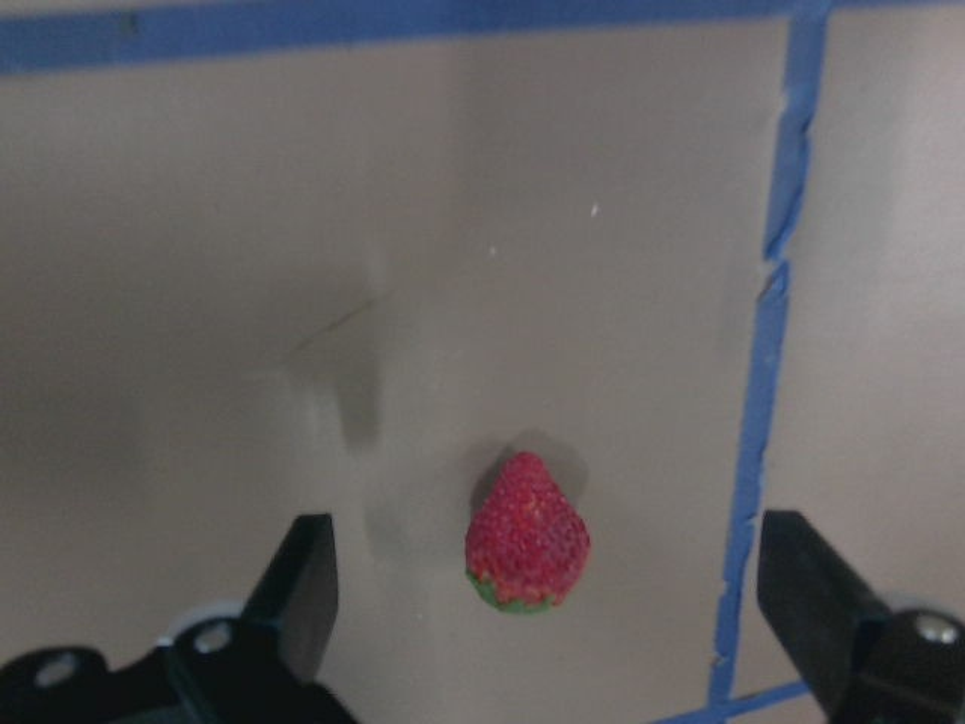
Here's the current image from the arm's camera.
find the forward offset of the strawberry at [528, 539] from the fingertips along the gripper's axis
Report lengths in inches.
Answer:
About 0.3 in along the axis.
